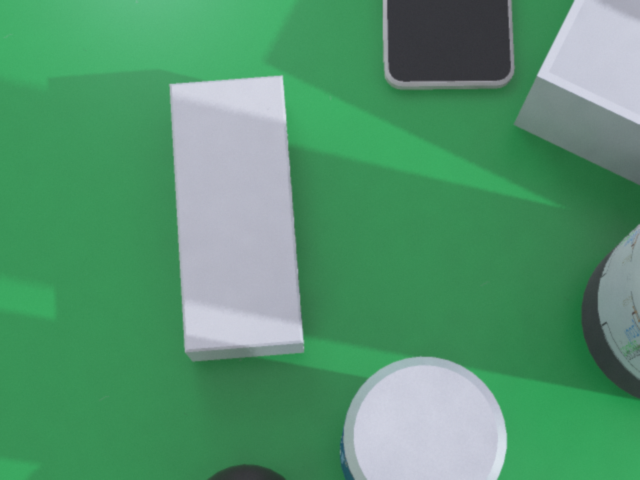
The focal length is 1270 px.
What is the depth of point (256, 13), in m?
0.678
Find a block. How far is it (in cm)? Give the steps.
Pixel: (235, 219)
Opposite edges: (223, 80), (245, 356)
Apparent span = sqrt((245 - 223)^2 + (356 - 80)^2) = 277 px
True span ≈ 13.7 cm
Distance = focal length * true span / apparent span = 1270 * 13.7 / 277 = 62.8 cm
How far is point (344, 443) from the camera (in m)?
0.512
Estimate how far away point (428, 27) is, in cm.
66.7
